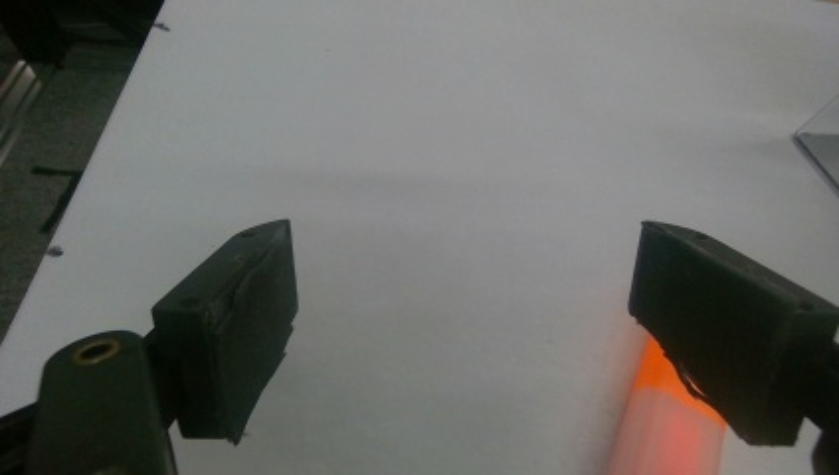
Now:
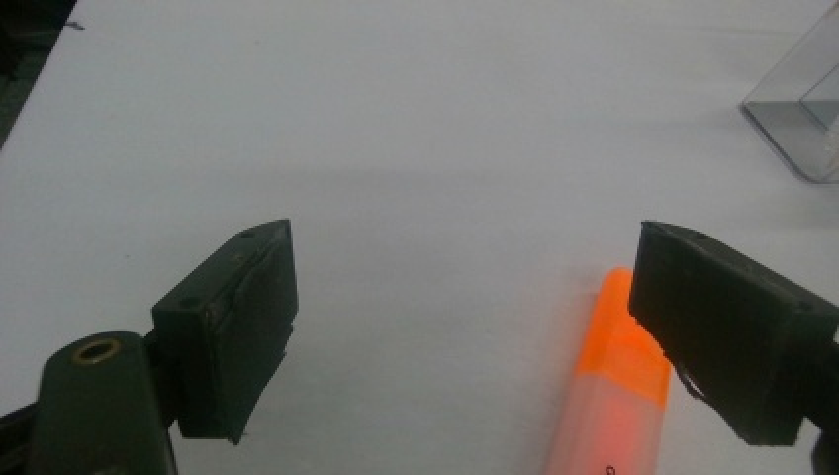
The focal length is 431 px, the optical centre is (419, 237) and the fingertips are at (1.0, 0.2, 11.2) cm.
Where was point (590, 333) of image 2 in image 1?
[647, 349]
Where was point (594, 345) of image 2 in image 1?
[652, 361]
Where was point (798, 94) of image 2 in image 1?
out of view
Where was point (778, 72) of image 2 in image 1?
[836, 105]
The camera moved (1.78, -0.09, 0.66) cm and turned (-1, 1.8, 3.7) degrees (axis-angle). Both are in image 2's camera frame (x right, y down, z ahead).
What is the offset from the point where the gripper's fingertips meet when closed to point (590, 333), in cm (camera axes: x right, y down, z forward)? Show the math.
In image 1: (647, 349)
Lens distortion: small
With the camera's turn undone = (647, 349) rotated by (1, -1.8, -3.7) degrees = (635, 325)
Parallax in x = 635 − 590 = 45 px
Pixels from centre = 635 − 419 = 216 px
Depth = (focal length × move right − pixels from centre × move ahead) ÷ parallax = (431 × 1.78 − 216 × 0.66) ÷ 45 = (767.18 − 142.56) ÷ 45 = 624.62 ÷ 45 = 13.9 cm
Right of the camera = (x − centre x) × depth ÷ focal length = (590 − 419) × 13.9 ÷ 431 = 5.5 cm
Down from the camera = (y − centre y) × depth ÷ focal length = (333 − 237) × 13.9 ÷ 431 = 3.1 cm
Offset = (right, down, depth) − fingertips = (5.5, 3.1, 13.9) − (1.0, 0.2, 11.2) = (4.5, 2.9, 2.7) cm
Between the fingers? no
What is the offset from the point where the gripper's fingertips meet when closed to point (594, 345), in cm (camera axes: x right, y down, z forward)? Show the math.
In image 1: (652, 361)
Lens distortion: small
With the camera's turn undone = (652, 361) rotated by (1, -1.8, -3.7) degrees = (641, 336)
Parallax in x = 641 − 594 = 47 px
Pixels from centre = 641 − 419 = 222 px
Depth = (focal length × move right − pixels from centre × move ahead) ÷ parallax = (431 × 1.78 − 222 × 0.66) ÷ 47 = (767.18 − 146.52) ÷ 47 = 620.66 ÷ 47 = 13.2 cm
Right of the camera = (x − centre x) × depth ÷ focal length = (594 − 419) × 13.2 ÷ 431 = 5.4 cm
Down from the camera = (y − centre y) × depth ÷ focal length = (345 − 237) × 13.2 ÷ 431 = 3.3 cm
Offset = (right, down, depth) − fingertips = (5.4, 3.3, 13.2) − (1.0, 0.2, 11.2) = (4.4, 3.1, 2.0) cm
Between the fingers? no
